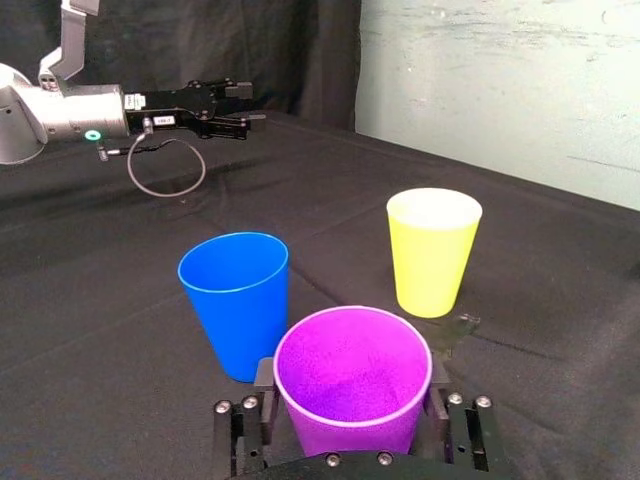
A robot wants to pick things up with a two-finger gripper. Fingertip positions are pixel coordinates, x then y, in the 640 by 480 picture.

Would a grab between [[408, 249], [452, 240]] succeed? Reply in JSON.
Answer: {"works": false, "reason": "too_narrow"}

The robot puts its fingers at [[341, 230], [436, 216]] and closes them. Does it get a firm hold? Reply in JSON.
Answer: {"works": false, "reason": "slips"}

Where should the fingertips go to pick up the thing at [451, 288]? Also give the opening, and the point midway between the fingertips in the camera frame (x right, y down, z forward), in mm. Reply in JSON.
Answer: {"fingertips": [[371, 239], [492, 249]], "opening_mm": 85, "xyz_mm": [76, -2, 285]}

